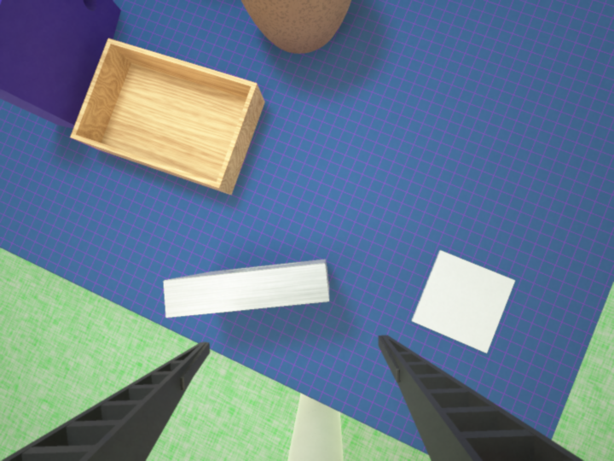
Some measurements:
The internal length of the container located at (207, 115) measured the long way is 11.8 cm.
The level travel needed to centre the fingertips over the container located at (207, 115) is 18.4 cm.
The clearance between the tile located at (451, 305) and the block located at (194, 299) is 6.8 cm.
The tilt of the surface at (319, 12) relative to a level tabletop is 86 deg.
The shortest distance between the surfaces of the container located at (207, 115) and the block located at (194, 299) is 6.0 cm.
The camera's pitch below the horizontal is 84 deg.
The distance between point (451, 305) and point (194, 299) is 18.2 cm.
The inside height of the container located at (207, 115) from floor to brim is 2.4 cm.
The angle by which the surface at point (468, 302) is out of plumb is 90 deg.
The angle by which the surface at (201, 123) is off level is 0 deg.
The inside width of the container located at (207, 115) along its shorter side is 7.6 cm.
